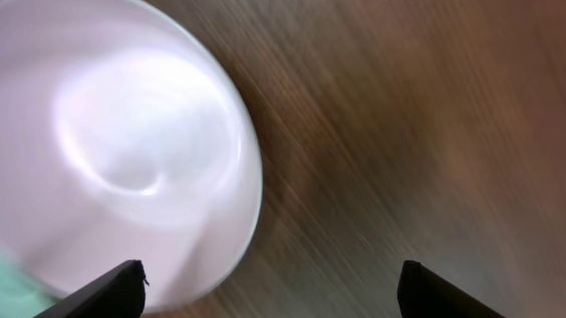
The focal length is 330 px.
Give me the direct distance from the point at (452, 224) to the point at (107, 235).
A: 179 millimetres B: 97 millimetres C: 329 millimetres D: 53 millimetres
A: 179 millimetres
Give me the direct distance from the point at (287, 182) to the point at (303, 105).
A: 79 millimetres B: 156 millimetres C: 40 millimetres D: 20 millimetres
C: 40 millimetres
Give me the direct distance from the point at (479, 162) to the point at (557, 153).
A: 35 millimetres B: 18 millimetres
A: 35 millimetres
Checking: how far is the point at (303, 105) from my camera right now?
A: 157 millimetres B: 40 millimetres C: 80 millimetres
A: 157 millimetres
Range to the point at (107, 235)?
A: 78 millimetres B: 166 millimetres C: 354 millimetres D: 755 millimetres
B: 166 millimetres
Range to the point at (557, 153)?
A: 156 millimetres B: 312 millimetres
A: 156 millimetres
